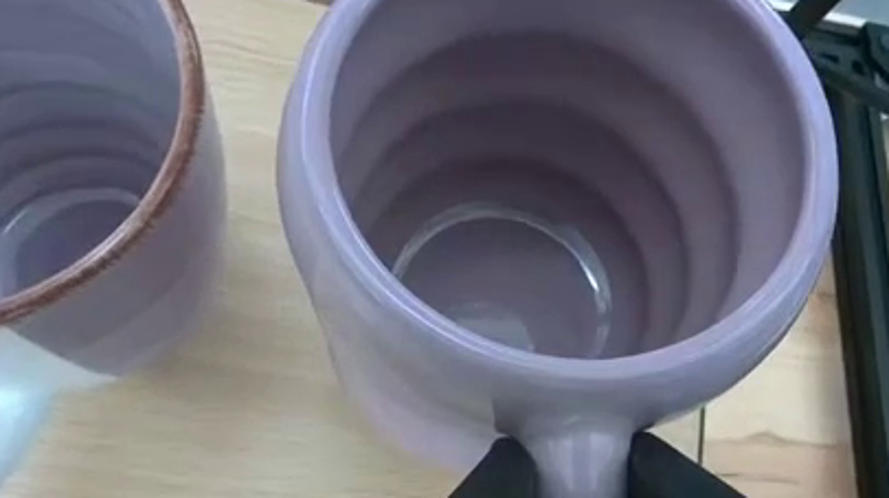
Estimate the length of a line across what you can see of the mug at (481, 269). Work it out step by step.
Physical size ≈ 6.9 cm
Opposite edges: (277, 169), (724, 390)
Size in the image = √((724 − 277)² + (390 − 169)²) = 499 px
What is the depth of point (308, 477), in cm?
20.9
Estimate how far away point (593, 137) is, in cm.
15.3
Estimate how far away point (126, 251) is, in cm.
11.6
